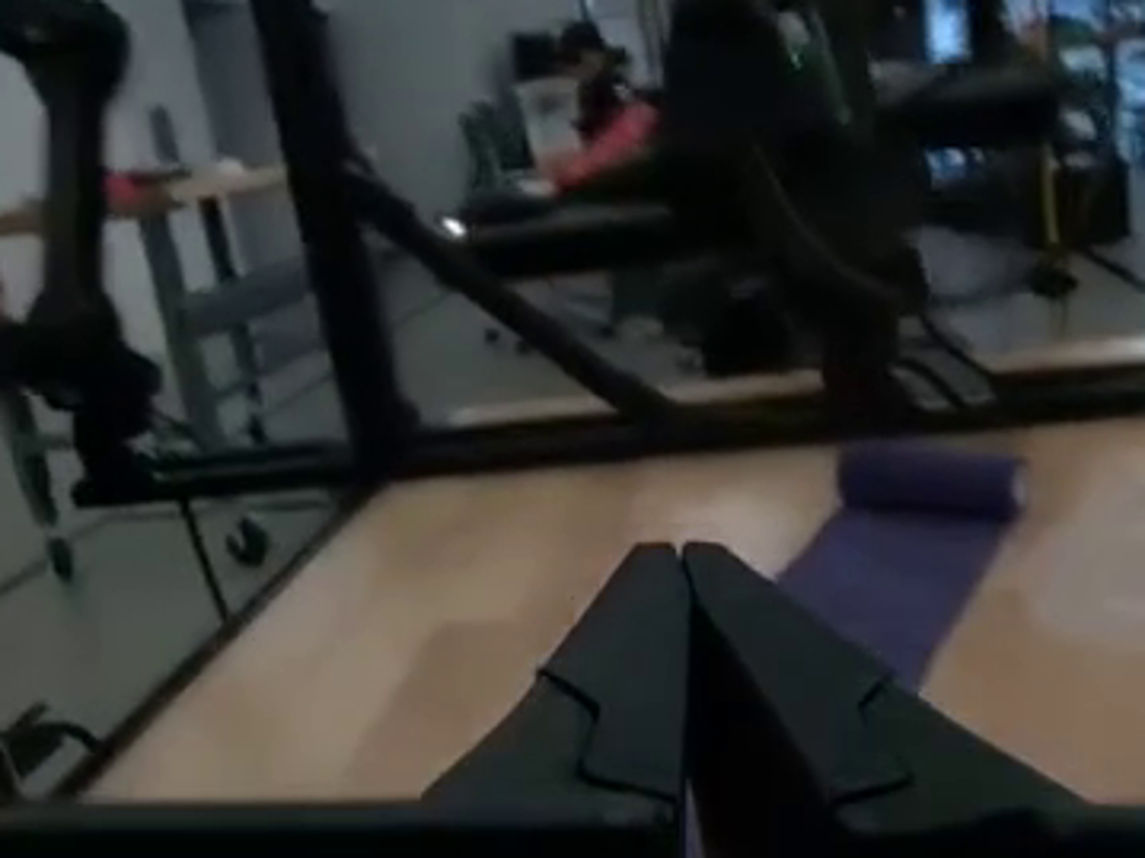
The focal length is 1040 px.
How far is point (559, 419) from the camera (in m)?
0.843
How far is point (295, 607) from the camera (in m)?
0.629
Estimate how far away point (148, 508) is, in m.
0.897
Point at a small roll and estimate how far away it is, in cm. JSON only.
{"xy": [897, 476], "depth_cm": 60.3}
